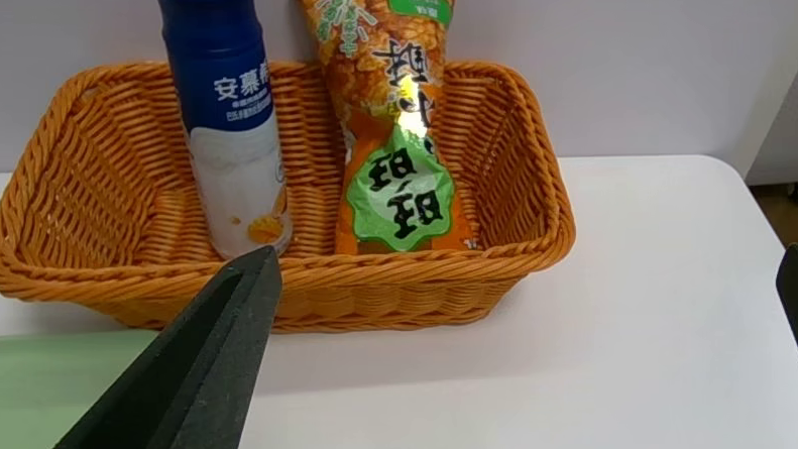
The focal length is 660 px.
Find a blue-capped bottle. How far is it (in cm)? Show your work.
Pixel: (223, 109)
Endpoints: (181, 111), (270, 89)
Span in the image = √((270 - 181)² + (111 - 89)²) = 92 px
Actual span ≈ 4.5 cm
Distance from the camera = focal length × actual span / span in the image = 660 × 4.5 / 92 = 32.3 cm
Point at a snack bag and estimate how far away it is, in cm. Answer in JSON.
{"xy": [396, 119], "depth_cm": 36.6}
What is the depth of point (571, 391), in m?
0.386
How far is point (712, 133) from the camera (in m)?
0.532
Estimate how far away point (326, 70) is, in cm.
39.2
